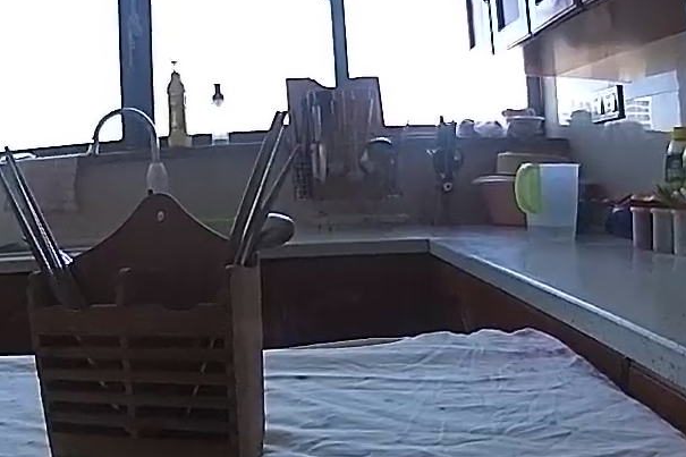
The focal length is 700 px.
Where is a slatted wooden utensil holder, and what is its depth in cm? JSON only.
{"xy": [149, 375], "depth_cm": 44.2}
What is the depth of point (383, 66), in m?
2.157
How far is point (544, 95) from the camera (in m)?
2.109
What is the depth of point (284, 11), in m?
2.146
